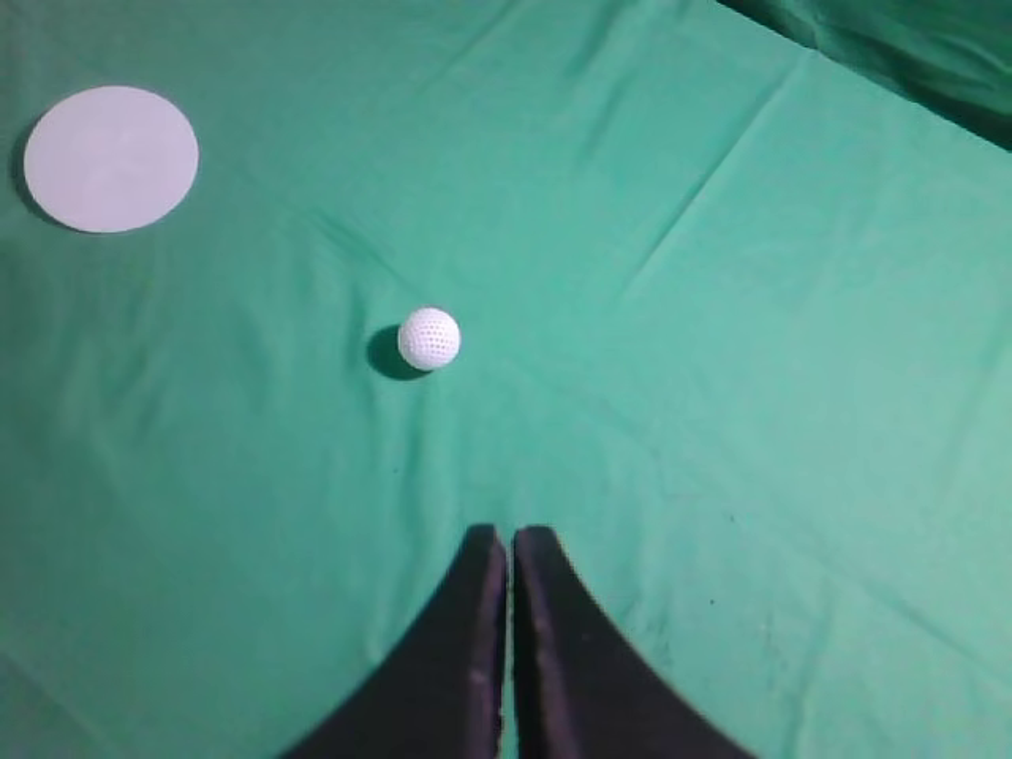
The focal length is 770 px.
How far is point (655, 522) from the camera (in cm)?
47.5
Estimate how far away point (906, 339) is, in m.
0.53
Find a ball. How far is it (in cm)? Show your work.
Pixel: (430, 332)
Edge pixels: (407, 317), (451, 361)
Size in pixels = sqrt((451 - 407)^2 + (361 - 317)^2) = 62 px
True size: about 3.9 cm
Depth = focal length * true size / size in pixels = 770 * 3.9 / 62 = 48.4 cm
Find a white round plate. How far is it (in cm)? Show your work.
Pixel: (114, 154)
Edge pixels: (24, 158), (198, 158)
Size in pixels = 198 - 24 = 174 px
True size: about 12.5 cm
Depth = focal length * true size / size in pixels = 770 * 12.5 / 174 = 55.3 cm
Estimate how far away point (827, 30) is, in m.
0.63
